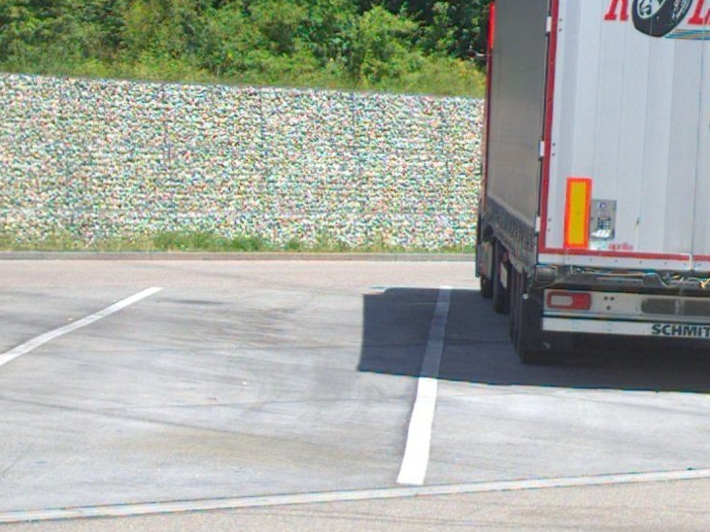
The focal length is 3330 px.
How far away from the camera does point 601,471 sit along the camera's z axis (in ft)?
66.4

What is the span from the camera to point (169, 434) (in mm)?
21396

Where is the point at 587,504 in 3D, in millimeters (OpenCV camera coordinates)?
(1245, 1271, 17805)

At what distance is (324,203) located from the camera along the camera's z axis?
53.6m

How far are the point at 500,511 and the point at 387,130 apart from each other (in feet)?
123

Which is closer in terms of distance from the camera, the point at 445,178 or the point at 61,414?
the point at 61,414

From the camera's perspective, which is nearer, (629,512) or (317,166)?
(629,512)

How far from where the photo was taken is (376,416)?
76.2 ft

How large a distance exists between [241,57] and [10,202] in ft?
25.2

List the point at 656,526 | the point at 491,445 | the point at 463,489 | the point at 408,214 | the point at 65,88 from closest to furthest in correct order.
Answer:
the point at 656,526, the point at 463,489, the point at 491,445, the point at 65,88, the point at 408,214

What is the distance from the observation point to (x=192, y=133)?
52.0 m

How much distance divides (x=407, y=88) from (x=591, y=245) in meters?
28.6

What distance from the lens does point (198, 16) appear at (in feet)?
181

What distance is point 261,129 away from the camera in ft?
174

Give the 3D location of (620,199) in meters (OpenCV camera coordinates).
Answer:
(2.12, -0.53, 26.53)

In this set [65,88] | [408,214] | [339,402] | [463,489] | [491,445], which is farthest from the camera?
[408,214]

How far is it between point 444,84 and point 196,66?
556cm

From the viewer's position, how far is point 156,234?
5065 centimetres

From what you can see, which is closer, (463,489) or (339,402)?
(463,489)

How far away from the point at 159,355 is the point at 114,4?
27.6m

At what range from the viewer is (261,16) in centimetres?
5632

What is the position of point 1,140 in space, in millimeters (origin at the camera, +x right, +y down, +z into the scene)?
(-5216, -1842, 49410)

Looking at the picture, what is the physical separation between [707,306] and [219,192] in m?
25.9
